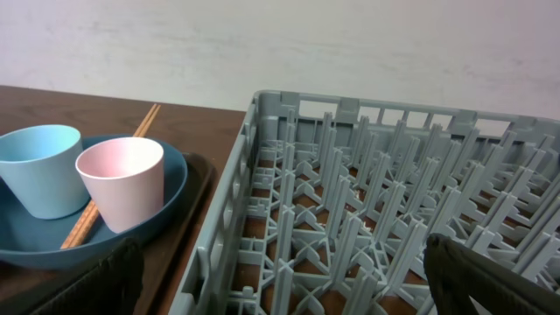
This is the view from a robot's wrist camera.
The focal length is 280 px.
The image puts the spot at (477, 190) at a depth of 41.1 cm.
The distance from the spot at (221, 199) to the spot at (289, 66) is 39.7 cm.
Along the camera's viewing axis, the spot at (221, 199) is 21.7 cm out.
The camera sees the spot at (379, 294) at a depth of 25.5 cm.
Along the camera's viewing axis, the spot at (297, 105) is 42.5 cm out.
